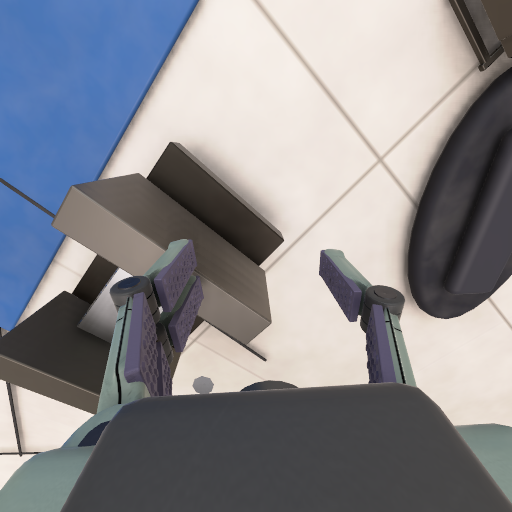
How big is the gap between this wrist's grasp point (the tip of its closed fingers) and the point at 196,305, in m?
0.044

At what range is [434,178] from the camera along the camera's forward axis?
0.912ft

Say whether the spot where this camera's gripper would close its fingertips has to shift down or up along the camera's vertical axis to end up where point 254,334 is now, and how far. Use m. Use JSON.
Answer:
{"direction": "down", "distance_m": 0.056}

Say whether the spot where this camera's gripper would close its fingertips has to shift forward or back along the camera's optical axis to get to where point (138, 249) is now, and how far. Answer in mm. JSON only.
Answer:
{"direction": "forward", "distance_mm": 18}

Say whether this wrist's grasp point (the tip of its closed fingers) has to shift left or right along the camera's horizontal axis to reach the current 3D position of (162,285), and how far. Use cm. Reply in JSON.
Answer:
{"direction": "left", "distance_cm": 4.3}

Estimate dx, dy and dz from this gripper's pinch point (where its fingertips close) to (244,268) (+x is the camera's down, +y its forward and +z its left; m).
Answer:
(0.000, 0.092, 0.014)

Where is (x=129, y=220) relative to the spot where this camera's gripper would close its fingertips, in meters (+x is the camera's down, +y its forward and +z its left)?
(-0.036, 0.014, 0.087)

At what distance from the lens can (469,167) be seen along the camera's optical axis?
259 mm

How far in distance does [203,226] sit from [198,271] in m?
0.080

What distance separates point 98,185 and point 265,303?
15.8 centimetres

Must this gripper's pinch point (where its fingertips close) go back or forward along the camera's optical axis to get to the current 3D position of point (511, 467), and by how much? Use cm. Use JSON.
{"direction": "back", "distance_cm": 10.2}

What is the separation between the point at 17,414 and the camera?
493 mm

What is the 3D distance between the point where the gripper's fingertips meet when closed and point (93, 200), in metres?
0.115

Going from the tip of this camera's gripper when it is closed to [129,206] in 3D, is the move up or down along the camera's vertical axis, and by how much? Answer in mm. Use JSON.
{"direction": "up", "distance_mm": 49}

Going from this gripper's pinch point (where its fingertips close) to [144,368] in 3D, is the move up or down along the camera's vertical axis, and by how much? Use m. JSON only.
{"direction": "down", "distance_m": 0.016}

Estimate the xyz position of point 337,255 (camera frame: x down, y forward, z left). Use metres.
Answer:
(0.000, 0.129, -0.048)

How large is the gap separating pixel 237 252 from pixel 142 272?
0.106 meters

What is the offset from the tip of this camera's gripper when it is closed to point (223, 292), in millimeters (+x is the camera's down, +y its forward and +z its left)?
(16, 36, 27)

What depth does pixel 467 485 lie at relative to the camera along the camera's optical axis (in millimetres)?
14

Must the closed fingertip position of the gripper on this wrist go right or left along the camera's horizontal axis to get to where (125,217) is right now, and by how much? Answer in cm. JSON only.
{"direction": "left", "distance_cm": 9.0}
